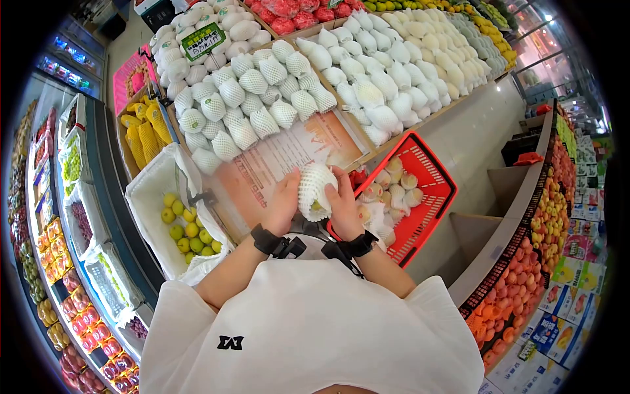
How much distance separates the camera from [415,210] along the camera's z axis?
0.810 metres

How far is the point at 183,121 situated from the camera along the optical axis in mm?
526

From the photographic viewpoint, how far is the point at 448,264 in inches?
60.92

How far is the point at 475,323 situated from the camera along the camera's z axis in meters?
0.622

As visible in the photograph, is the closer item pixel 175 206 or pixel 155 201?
pixel 155 201

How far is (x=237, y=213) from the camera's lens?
65.3cm

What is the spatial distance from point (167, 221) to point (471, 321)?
1523 millimetres

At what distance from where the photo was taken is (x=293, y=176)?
1.142 ft

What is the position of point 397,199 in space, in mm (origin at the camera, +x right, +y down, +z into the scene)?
(360, -14, 812)

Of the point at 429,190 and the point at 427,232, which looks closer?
the point at 427,232

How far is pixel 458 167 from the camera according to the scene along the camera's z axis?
5.322 feet

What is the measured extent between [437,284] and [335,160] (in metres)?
0.537

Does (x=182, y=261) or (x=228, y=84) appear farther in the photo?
(x=182, y=261)

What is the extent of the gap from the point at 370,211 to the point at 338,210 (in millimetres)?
449

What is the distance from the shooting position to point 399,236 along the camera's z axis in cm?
76.7

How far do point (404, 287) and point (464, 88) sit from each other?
0.997 metres

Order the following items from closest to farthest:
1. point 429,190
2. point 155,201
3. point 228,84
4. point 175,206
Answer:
point 228,84
point 155,201
point 175,206
point 429,190

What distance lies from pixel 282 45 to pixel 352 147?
465mm

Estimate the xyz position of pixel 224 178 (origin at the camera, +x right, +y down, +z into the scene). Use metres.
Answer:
(-0.313, -0.083, 0.655)

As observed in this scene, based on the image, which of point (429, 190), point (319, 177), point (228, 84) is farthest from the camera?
point (429, 190)

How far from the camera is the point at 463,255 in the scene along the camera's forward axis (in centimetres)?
157.1

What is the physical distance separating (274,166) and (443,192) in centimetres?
69.5

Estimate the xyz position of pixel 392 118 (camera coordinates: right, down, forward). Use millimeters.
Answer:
(273, -289, 615)
